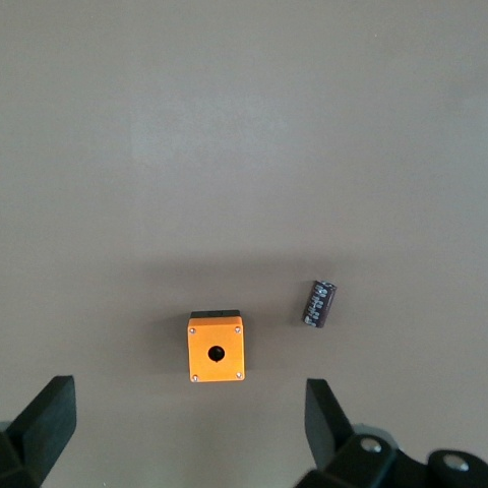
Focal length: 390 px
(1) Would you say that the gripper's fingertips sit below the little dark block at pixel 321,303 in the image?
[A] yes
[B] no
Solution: A
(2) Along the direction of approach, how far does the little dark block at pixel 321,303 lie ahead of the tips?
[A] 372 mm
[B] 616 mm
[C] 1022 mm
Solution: A
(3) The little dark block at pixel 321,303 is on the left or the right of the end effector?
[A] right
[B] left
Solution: A
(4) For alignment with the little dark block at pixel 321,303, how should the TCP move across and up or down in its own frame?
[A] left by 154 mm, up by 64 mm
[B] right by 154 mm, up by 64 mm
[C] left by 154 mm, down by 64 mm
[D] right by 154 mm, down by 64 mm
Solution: D
